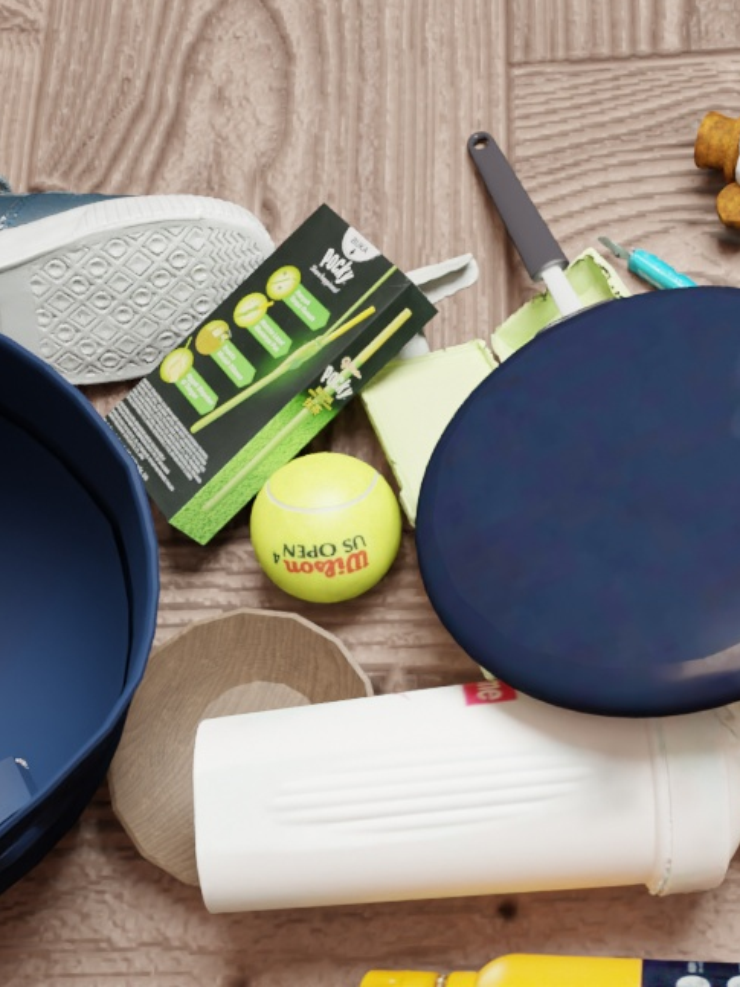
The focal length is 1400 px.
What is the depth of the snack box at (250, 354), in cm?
63.7
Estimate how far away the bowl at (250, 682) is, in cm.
59.8
